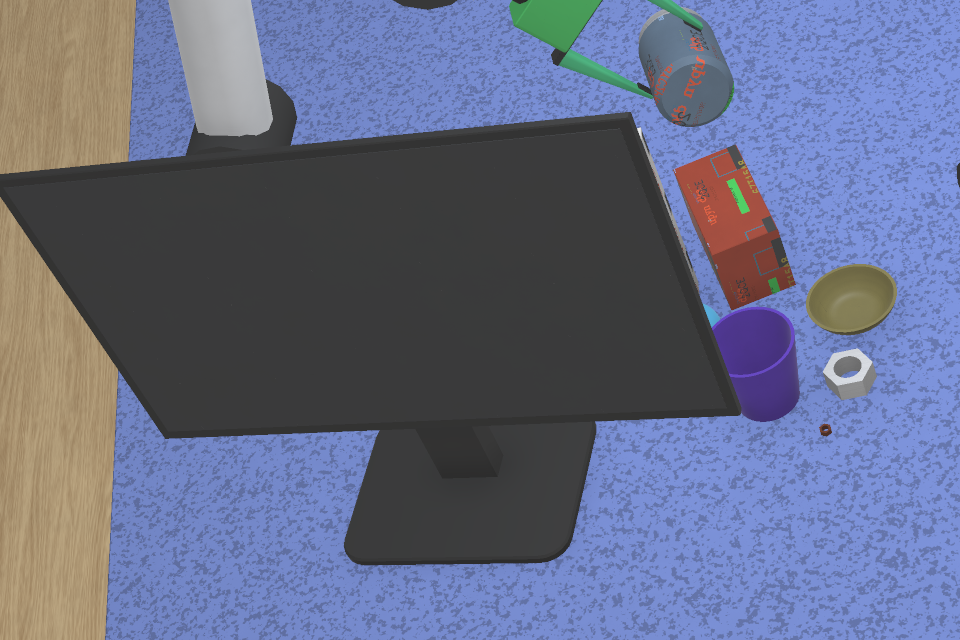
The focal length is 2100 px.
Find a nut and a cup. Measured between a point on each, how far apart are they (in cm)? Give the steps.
Nut: at (854, 382), depth ≈ 183.6 cm
Cup: at (756, 352), depth ≈ 188.5 cm
Offset in the image plane ≈ 8.3 cm
Depth offset = 188.5 − 183.6 = 4.9 cm
Distance = √(offset in the image plane² + depth offset²) = √(8.3² + 4.9²) = 9.6 cm
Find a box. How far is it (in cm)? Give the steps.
Position in the image: (734, 227)
Opposite edges: (704, 157), (766, 296)
Size in the image = √((766 − 704)² + (296 − 157)²) = 152 px
Physical size ≈ 14.8 cm
Depth = focal length × physical size / size in the image = 2100 × 14.8 / 152 = 204.5 cm
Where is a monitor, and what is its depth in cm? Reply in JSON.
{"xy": [398, 312], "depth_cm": 174.6}
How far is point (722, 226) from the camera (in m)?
1.936
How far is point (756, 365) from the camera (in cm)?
189.3
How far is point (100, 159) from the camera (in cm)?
398.0
